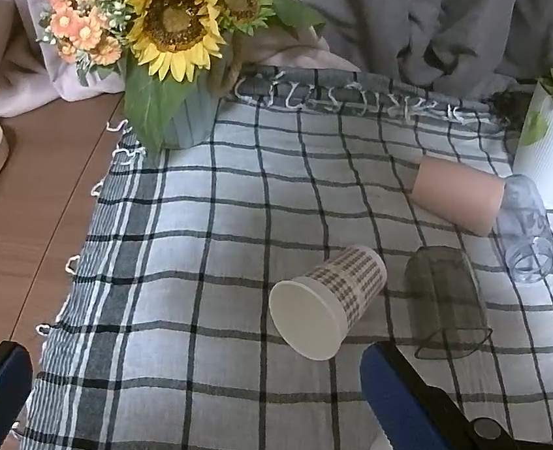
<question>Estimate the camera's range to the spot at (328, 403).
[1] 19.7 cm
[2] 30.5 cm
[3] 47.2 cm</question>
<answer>2</answer>
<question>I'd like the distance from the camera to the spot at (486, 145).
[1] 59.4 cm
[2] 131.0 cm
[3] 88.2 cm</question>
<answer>1</answer>
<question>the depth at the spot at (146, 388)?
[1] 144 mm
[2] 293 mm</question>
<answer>2</answer>
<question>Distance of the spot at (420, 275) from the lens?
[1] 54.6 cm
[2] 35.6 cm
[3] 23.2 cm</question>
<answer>2</answer>
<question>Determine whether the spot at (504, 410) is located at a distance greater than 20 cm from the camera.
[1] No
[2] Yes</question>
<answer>2</answer>
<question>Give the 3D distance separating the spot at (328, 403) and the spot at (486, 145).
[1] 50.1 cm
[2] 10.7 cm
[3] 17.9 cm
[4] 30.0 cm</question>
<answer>1</answer>
